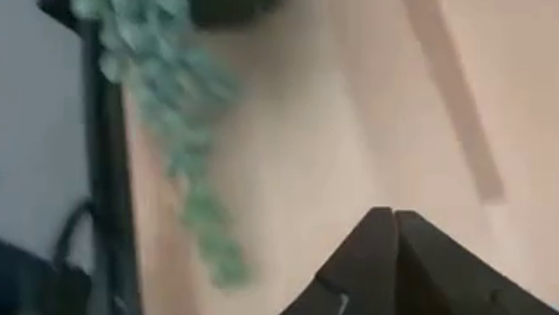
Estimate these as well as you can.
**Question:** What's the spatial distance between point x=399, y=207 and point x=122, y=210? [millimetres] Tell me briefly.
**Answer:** As the crow flies, point x=399, y=207 to point x=122, y=210 is 116 millimetres.

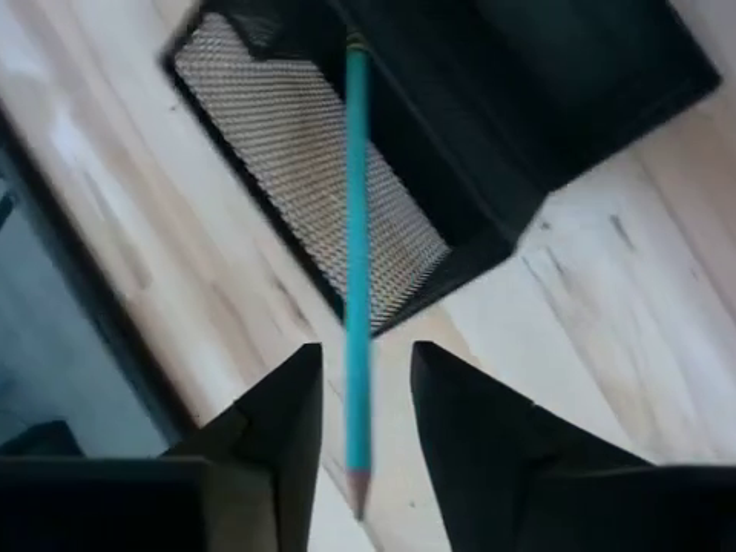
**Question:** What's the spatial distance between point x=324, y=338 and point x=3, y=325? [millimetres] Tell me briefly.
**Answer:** As the crow flies, point x=324, y=338 to point x=3, y=325 is 2760 millimetres.

